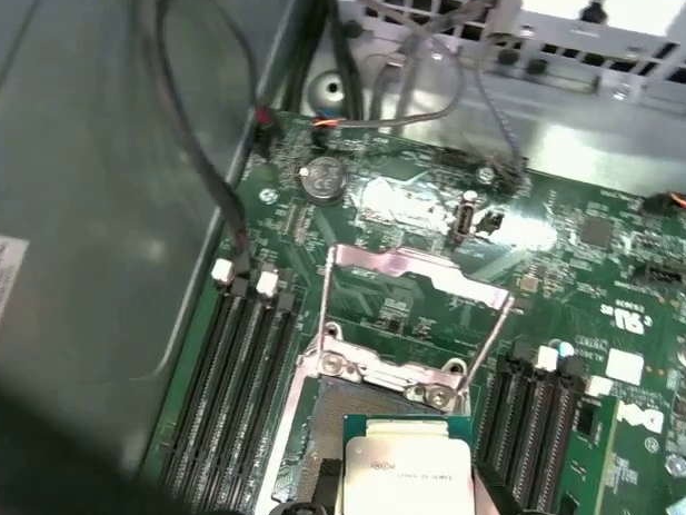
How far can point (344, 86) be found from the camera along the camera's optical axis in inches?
8.38

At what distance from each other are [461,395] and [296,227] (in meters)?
0.103

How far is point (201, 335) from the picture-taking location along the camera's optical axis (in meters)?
0.197

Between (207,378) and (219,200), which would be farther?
(207,378)

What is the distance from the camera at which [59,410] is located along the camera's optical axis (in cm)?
14.6

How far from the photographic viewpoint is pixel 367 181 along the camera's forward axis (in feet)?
0.671

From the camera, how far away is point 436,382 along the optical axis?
18.6 centimetres

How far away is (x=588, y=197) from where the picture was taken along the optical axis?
0.648ft

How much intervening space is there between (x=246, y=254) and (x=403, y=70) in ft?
0.409

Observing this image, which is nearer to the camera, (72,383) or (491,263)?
(72,383)

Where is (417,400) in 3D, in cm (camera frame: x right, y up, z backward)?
(3.1, -6.0, -18.4)

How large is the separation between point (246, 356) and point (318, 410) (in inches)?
1.55

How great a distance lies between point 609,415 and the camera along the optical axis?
0.582 feet

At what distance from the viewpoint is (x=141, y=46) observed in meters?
0.136

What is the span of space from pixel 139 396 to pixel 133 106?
0.407 feet

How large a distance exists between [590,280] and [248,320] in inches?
5.97

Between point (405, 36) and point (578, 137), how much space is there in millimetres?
99

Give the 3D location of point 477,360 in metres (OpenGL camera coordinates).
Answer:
(0.057, -0.044, -0.187)

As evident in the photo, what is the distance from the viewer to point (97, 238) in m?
0.142

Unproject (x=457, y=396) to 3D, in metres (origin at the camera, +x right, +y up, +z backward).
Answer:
(0.048, -0.059, -0.185)

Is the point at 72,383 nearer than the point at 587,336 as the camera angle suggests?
Yes
